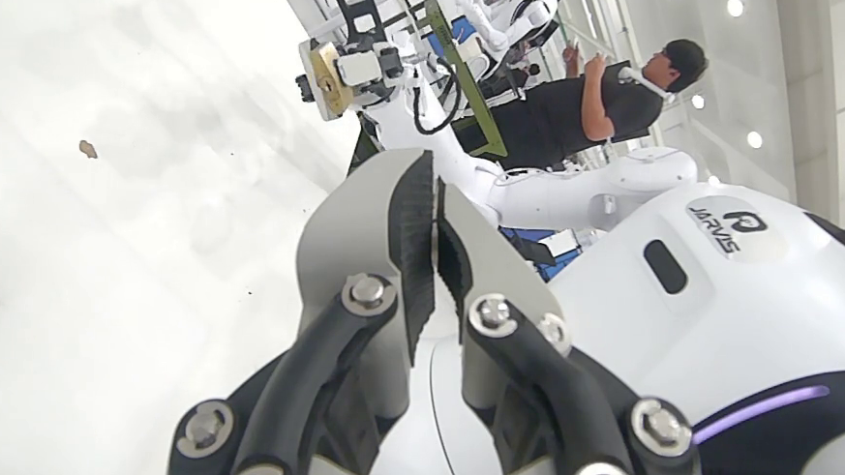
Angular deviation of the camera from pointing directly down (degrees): 74°
